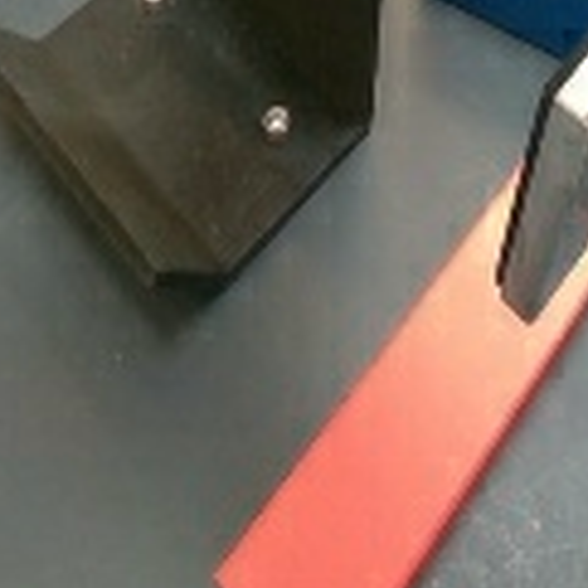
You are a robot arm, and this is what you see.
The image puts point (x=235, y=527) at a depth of 9.5 in.
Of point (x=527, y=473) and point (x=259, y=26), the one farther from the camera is point (x=259, y=26).
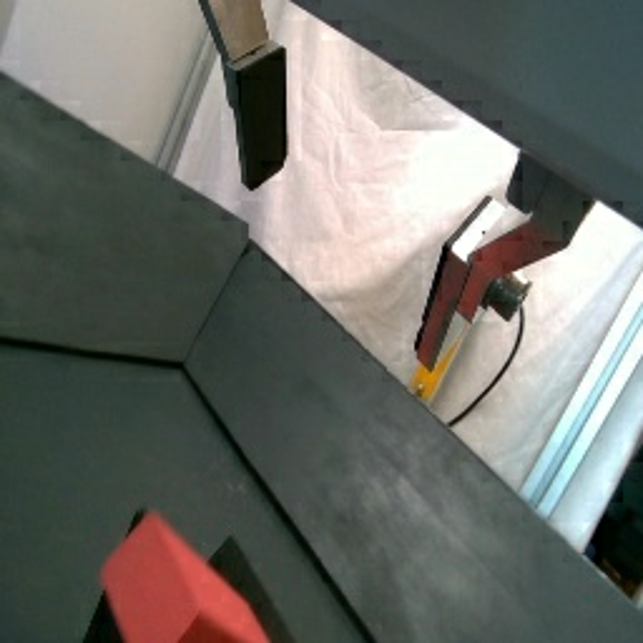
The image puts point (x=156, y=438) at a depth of 16.2 in.
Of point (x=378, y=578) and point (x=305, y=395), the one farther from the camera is point (x=305, y=395).
